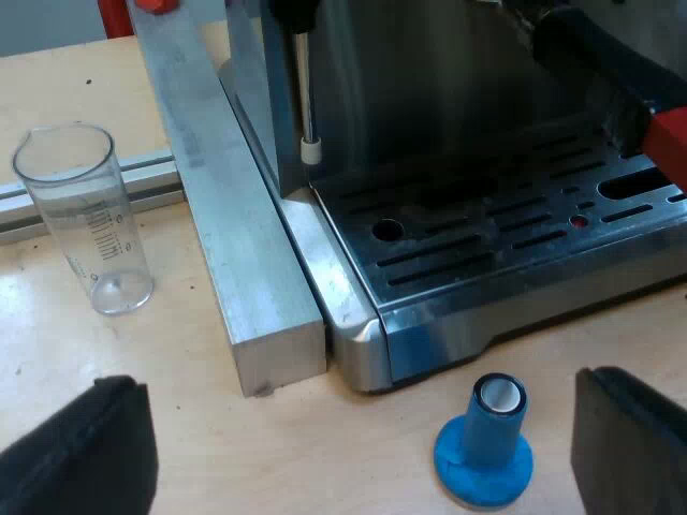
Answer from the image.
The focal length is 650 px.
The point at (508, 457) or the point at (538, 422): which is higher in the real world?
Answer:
It's the point at (508, 457).
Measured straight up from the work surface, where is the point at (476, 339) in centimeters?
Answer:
It's 2.6 cm up.
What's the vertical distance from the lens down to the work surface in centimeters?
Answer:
The camera is at 32.7 cm.
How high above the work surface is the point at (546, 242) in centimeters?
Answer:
It's 5.6 cm up.
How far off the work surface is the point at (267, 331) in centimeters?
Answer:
It's 5.0 cm up.
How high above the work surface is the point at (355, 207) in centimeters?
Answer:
Its height is 5.6 cm.
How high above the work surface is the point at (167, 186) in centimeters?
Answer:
It's 1.7 cm up.
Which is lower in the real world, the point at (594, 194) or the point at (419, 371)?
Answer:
The point at (419, 371) is lower.
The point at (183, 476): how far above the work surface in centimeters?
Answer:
It's 0.0 cm up.
